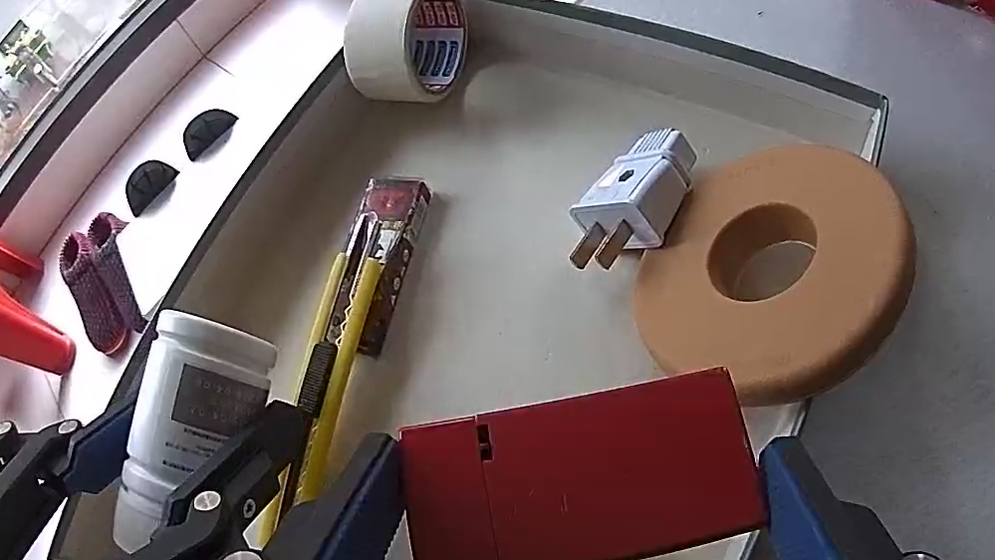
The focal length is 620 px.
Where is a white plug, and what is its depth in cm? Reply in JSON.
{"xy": [636, 196], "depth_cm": 17.8}
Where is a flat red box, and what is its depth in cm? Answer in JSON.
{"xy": [582, 475], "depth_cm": 10.9}
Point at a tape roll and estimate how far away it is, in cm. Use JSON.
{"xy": [407, 37], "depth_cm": 20.5}
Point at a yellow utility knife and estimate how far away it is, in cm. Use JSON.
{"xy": [343, 321], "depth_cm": 18.9}
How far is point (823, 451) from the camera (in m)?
0.176
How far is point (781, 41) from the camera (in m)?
0.249
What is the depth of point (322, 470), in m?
0.175
